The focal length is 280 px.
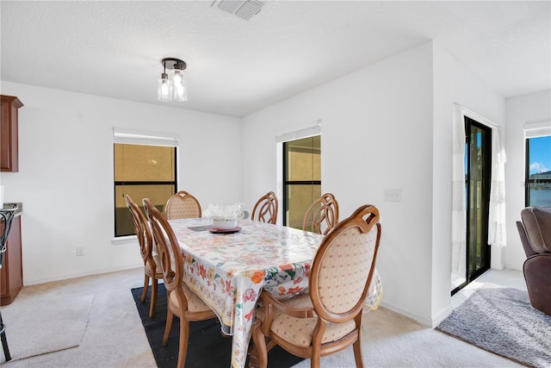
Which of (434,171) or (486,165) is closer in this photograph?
(434,171)

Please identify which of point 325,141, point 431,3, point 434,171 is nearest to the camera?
point 431,3

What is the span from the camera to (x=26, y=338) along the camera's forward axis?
82.2 inches

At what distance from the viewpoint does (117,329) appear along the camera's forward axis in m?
2.21

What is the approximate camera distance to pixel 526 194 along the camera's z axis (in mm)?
3643

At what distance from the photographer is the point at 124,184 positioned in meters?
3.90

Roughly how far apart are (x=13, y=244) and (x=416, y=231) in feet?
12.9

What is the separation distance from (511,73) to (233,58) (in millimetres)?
2882

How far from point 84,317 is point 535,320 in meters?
3.84

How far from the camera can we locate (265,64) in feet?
8.89

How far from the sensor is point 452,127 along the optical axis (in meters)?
2.50

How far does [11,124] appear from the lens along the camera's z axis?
9.62 ft

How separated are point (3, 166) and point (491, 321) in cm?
483

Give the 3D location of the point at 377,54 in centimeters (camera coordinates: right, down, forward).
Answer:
(91, -116, 251)

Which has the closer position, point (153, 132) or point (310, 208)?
point (310, 208)

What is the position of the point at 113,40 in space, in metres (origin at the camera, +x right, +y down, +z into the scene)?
(-1.28, -1.14, 2.21)

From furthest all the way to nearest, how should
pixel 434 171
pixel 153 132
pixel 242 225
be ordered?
pixel 153 132 → pixel 242 225 → pixel 434 171

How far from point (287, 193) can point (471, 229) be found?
2335mm

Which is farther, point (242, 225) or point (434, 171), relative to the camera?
point (242, 225)

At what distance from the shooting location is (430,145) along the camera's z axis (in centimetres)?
228

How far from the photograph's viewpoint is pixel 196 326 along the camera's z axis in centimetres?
225

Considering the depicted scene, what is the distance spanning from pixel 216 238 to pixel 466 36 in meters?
2.47

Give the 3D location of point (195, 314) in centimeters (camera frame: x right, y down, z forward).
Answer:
(-46, 75, 160)
